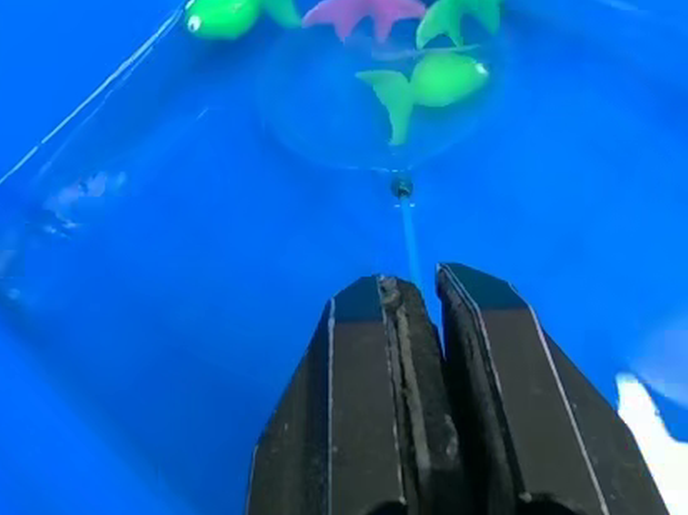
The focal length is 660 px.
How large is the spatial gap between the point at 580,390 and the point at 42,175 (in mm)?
185

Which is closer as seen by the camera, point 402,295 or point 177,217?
point 402,295

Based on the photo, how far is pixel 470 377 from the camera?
0.224 feet

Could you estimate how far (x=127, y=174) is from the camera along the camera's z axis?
0.196 m

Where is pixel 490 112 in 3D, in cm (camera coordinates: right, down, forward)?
(3.9, -3.8, 17.0)

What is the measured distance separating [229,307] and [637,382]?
9.9 centimetres

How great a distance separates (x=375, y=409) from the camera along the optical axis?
0.062m

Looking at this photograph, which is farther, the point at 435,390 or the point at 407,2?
the point at 407,2

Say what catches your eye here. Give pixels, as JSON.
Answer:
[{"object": "net", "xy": [372, 100]}]

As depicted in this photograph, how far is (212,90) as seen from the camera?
197mm

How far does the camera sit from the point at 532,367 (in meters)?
0.066

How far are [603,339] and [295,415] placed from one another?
10.0 cm

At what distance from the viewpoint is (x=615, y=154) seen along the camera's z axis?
6.24 inches

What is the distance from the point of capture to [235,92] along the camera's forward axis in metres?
0.195

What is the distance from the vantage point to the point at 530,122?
0.166 meters

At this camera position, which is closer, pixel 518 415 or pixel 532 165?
pixel 518 415

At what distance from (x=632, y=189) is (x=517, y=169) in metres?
0.028

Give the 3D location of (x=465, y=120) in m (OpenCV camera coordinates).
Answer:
(0.032, -0.036, 0.170)
